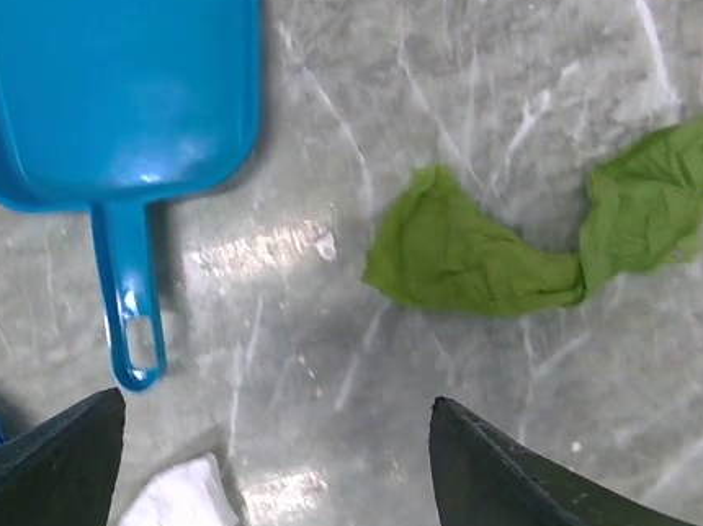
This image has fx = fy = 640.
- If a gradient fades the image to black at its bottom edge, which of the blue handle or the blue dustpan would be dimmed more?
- The blue handle
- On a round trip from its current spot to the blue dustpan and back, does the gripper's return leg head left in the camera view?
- No
